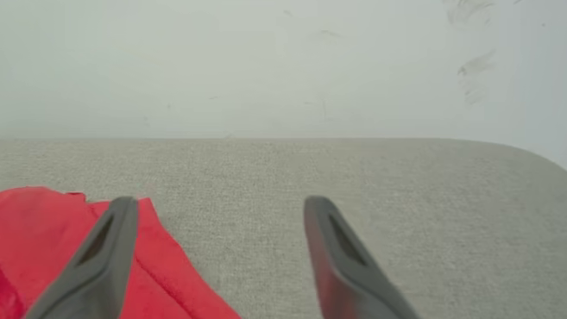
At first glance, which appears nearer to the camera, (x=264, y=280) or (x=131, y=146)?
(x=264, y=280)

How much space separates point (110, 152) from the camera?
16.73 inches

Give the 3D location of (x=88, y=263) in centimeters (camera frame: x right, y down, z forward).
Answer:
(-3.9, 2.1, 8.0)

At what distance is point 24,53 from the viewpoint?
0.60 meters

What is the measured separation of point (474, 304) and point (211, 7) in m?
0.49

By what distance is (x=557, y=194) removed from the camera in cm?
39.2

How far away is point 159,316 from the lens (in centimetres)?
21.6

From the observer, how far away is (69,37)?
594mm

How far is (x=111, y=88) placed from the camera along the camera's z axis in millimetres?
633

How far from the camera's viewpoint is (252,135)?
0.68 m

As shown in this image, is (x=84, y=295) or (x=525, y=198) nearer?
(x=84, y=295)

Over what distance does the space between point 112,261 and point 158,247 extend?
0.609 feet

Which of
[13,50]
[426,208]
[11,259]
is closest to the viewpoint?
[11,259]

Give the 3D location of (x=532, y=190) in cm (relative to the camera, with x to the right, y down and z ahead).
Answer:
(21.2, 2.8, 39.2)

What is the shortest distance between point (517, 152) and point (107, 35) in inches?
21.37

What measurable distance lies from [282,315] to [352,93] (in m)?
0.47

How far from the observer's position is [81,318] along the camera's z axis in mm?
70

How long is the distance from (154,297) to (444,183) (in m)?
0.27

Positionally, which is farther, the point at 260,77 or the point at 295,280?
the point at 260,77

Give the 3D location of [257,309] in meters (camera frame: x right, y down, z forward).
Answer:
(-0.015, 0.089, 0.244)

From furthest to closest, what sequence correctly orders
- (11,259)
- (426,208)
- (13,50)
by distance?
1. (13,50)
2. (426,208)
3. (11,259)

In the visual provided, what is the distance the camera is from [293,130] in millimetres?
682

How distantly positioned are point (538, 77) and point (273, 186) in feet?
1.63
